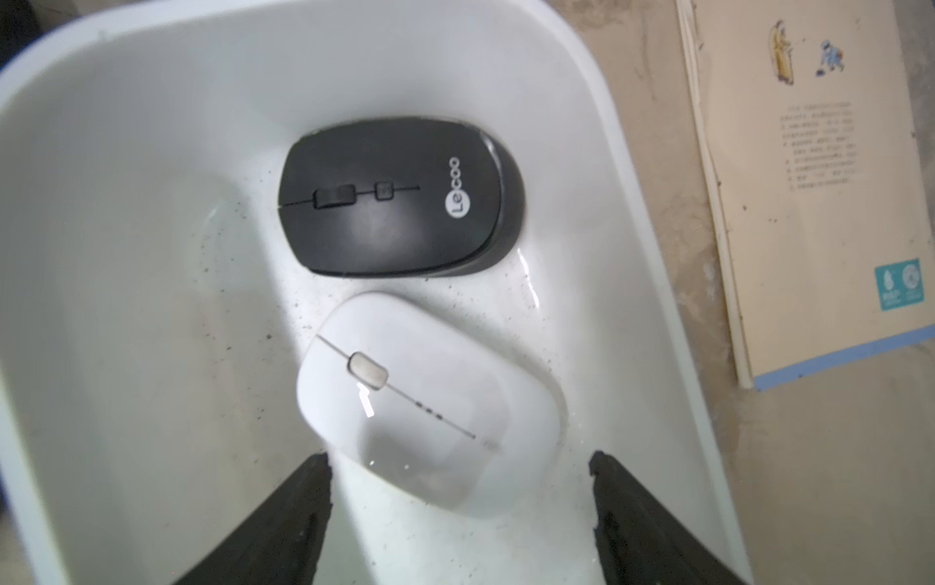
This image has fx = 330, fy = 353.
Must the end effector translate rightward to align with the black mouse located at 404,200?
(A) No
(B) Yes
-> (A)
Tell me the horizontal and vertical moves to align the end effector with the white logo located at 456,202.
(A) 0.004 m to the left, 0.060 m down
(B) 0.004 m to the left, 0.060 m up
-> (B)
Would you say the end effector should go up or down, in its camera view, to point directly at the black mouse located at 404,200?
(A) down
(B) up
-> (B)
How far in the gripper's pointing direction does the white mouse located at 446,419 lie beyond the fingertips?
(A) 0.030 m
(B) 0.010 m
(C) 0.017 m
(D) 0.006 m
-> (A)
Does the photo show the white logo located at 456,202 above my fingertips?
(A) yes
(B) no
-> (A)
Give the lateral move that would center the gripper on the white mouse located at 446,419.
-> 0.007 m to the left
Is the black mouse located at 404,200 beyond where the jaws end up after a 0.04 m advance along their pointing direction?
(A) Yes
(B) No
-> (A)
